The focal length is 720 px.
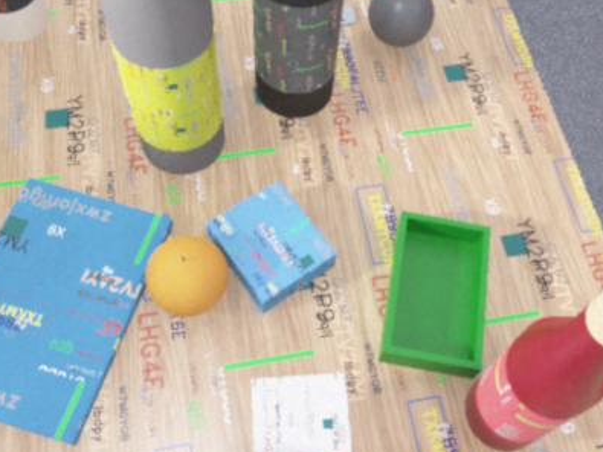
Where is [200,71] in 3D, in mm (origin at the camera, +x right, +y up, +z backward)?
(-75, 116, -540)

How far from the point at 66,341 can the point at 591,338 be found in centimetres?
38.7

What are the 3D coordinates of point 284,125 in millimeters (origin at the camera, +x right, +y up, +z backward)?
(-15, 95, -681)

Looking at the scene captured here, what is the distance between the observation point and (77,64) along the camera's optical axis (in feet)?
2.310

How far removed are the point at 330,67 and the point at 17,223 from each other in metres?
0.298

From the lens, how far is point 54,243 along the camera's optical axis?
1.998ft

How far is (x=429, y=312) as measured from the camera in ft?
1.972

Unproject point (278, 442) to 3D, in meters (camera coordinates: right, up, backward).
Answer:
(-0.014, -0.140, -0.481)

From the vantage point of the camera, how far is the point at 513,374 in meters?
0.452

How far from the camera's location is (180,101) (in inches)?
21.93

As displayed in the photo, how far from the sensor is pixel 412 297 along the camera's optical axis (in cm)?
60.6

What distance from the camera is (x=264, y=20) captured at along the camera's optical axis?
58.0 cm

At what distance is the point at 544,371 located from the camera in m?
0.424

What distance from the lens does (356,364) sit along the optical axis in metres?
0.583
